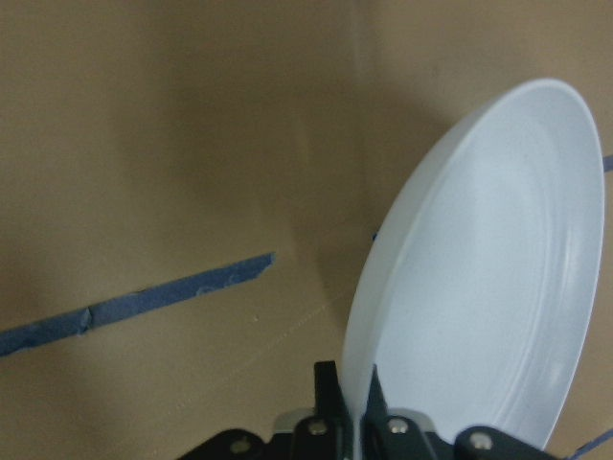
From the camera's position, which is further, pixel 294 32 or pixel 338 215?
pixel 338 215

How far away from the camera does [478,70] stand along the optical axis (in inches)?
8.57

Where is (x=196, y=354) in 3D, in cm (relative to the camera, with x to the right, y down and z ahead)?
(-5.0, 5.5, 19.8)

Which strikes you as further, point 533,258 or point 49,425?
point 533,258

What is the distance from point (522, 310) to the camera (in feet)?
0.76

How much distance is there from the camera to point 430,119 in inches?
8.42

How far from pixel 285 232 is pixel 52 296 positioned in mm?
96

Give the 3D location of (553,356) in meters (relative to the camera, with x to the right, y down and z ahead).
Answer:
(0.132, 0.068, 0.240)

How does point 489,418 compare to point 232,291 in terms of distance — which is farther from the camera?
point 489,418

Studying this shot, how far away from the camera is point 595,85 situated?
0.829ft

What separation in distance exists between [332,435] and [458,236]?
112 millimetres

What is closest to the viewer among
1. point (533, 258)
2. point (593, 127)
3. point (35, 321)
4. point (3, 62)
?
point (3, 62)

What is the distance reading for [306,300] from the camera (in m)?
0.21

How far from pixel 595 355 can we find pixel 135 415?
316 millimetres

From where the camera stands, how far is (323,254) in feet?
0.69

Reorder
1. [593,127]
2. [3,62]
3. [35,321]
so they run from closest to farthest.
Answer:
[3,62] < [35,321] < [593,127]

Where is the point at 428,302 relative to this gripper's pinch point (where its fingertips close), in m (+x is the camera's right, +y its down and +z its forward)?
(0.041, -0.026, 0.037)

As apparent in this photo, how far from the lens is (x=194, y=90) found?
0.555 ft

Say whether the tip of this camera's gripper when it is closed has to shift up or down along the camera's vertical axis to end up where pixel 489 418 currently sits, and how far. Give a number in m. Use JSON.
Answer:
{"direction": "down", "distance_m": 0.041}

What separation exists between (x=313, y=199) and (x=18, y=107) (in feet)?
0.38

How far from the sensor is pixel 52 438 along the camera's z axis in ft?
0.60

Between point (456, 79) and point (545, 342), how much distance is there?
0.485 ft

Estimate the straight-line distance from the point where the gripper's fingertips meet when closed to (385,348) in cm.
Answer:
3.4

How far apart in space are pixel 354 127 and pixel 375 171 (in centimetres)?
2.3

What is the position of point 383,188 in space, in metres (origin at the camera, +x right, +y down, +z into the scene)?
(0.036, -0.021, 0.213)

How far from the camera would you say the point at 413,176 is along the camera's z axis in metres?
0.15

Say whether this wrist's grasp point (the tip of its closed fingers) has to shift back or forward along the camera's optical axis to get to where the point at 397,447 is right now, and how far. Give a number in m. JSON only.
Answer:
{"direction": "back", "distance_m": 0.056}
